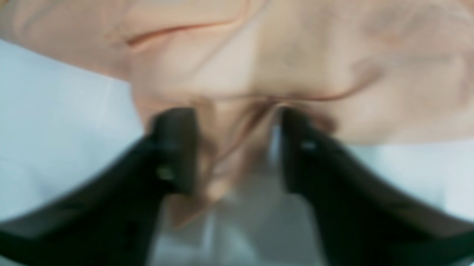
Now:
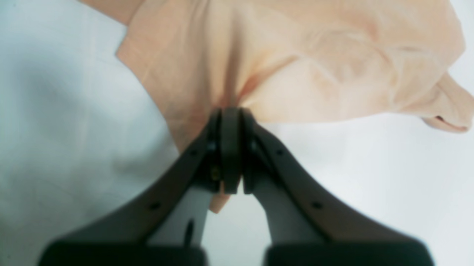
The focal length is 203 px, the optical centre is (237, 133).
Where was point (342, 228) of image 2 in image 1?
on the gripper
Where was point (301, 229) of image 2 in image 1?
on the gripper
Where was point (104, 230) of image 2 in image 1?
on the gripper
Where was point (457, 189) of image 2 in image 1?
out of view
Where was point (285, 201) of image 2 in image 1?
on the gripper
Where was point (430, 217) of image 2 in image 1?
out of view
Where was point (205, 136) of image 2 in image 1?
on the gripper
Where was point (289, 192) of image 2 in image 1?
on the gripper
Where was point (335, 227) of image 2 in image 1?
on the gripper
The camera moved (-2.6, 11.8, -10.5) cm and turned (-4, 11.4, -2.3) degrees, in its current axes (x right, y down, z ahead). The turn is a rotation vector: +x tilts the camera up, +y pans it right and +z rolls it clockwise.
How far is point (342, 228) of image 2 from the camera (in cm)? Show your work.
Match in image 1: it moves with the camera, so can't triangulate
Depth by eye ≈ 5.1 cm
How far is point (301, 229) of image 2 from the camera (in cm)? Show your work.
Match in image 1: it moves with the camera, so can't triangulate
Depth by eye ≈ 5.9 cm
